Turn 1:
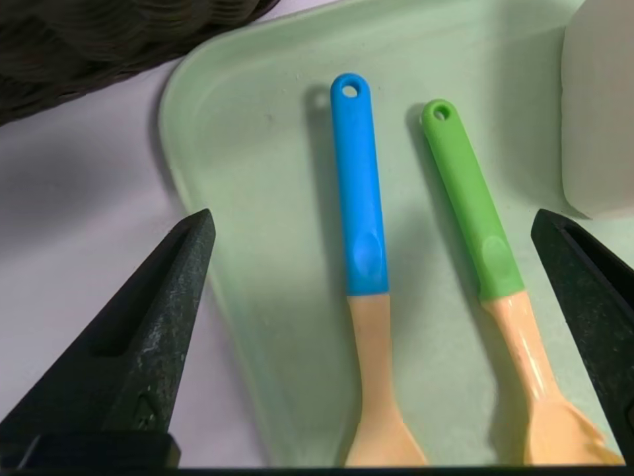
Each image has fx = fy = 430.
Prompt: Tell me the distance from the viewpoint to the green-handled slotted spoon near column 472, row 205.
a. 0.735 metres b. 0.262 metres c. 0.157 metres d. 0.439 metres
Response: c

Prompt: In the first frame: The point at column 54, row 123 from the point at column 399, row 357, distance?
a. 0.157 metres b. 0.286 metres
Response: a

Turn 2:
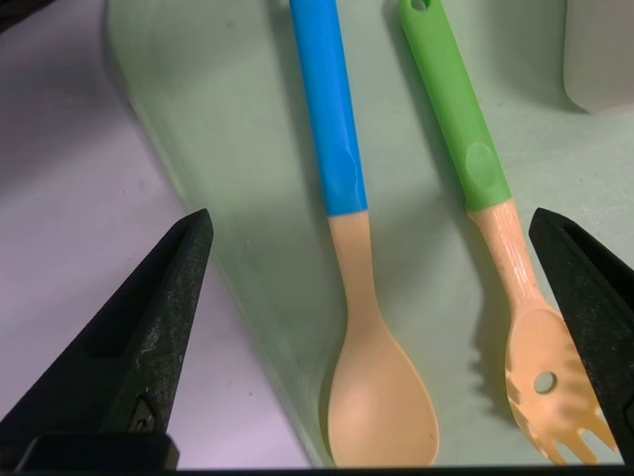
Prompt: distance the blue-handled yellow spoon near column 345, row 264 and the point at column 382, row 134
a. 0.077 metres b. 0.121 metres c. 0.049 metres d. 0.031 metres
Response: c

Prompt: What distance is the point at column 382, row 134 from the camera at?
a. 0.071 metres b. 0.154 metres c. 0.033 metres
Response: b

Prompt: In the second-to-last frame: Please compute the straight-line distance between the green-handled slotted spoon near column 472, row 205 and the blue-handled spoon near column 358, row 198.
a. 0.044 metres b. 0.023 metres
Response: a

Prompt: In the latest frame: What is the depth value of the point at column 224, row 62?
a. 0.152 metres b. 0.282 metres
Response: a

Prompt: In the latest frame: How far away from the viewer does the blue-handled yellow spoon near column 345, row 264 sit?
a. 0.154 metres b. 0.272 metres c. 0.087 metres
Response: a

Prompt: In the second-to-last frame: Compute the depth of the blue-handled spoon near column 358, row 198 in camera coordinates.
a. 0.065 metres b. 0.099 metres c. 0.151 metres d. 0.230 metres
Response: c

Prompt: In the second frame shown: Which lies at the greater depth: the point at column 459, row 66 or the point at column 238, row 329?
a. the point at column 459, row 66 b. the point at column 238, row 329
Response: b

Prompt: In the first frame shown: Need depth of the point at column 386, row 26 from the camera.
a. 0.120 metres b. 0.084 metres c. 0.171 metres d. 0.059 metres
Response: c

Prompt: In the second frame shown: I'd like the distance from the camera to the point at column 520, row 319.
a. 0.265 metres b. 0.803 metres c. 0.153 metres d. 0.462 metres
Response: c

